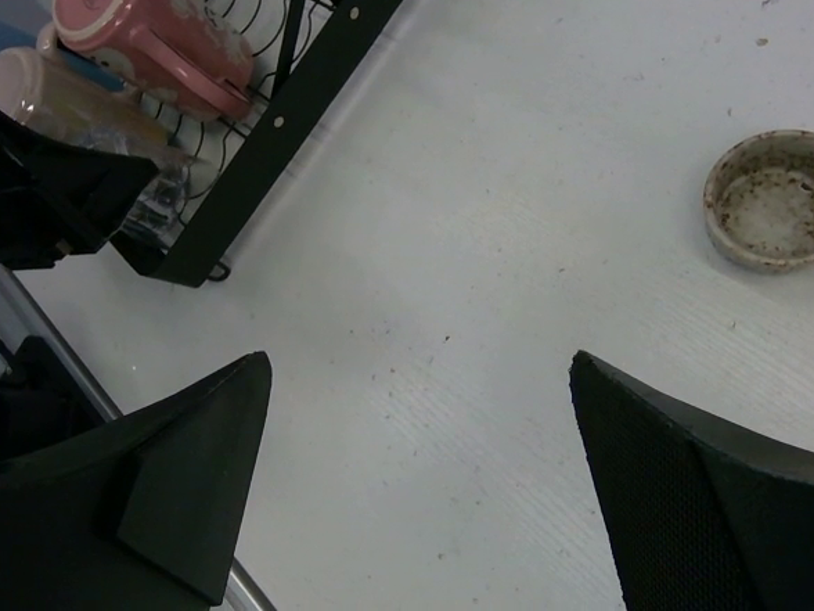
Say the pink mug is blown rightward. Does it drift toward the middle or the edge of the image? the middle
If the pink mug were pushed sideways toward the image's middle, would it go right or left? right
